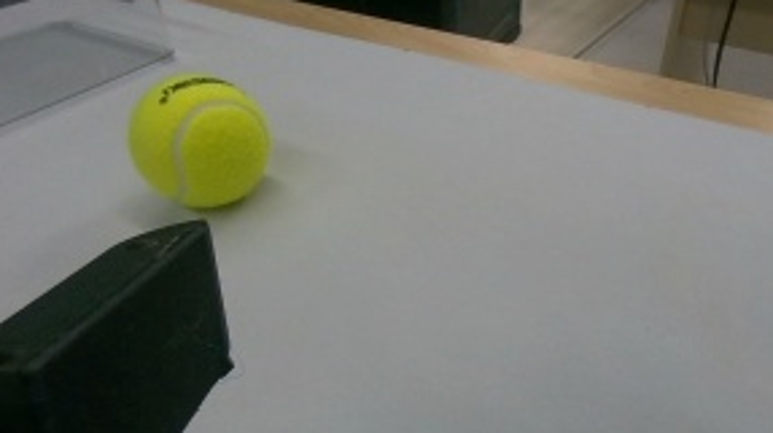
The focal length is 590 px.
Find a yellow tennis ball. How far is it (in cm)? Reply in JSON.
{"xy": [200, 127], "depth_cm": 27.3}
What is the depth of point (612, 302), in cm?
25.6
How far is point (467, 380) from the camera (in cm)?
22.6
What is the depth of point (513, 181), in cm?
33.2
